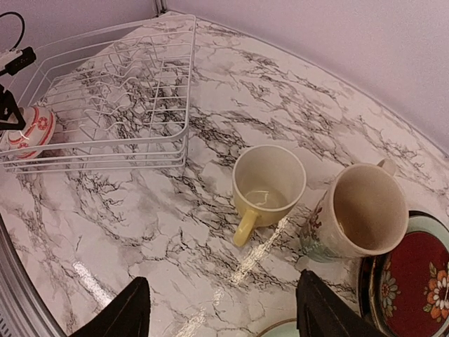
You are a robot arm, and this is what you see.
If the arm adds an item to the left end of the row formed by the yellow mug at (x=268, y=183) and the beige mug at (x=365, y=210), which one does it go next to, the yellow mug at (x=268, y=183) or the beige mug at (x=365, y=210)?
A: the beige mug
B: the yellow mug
B
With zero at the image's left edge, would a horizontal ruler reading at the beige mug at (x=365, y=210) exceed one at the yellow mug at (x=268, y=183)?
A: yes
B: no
A
